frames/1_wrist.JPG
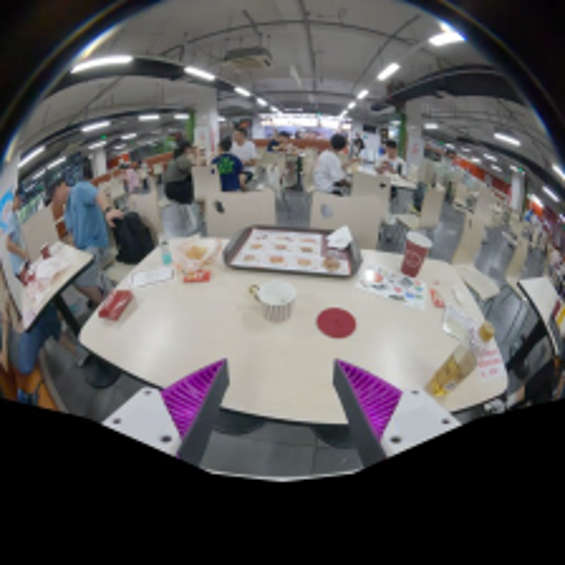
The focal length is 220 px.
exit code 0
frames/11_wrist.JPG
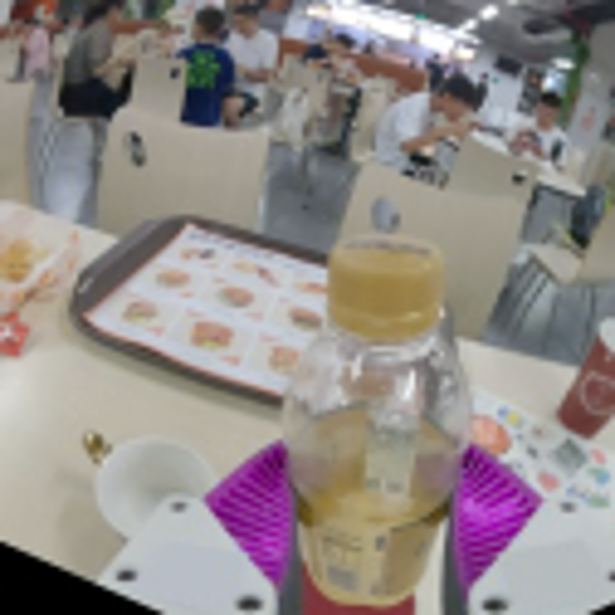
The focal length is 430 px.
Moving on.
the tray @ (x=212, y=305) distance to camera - 49.3 centimetres
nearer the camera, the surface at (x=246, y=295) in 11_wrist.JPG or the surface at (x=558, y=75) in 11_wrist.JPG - the surface at (x=246, y=295) in 11_wrist.JPG
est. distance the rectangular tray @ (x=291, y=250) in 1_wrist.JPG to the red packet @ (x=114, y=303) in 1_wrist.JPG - 59.0 centimetres
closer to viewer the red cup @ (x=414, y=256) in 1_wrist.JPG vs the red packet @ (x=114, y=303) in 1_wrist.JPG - the red packet
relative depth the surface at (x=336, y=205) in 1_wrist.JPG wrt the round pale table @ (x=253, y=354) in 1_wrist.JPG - 53.3 centimetres
